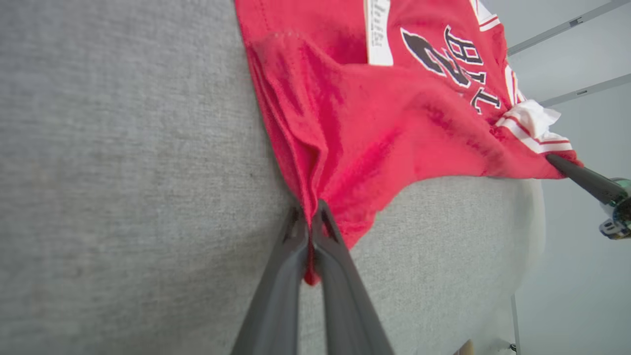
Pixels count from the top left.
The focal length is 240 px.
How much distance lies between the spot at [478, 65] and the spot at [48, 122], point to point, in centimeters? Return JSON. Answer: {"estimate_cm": 32.9}
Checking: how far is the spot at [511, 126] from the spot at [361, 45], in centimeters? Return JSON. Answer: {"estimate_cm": 21.0}
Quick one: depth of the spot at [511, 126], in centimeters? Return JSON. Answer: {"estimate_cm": 24.0}
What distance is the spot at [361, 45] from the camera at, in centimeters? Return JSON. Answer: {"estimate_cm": 12.5}
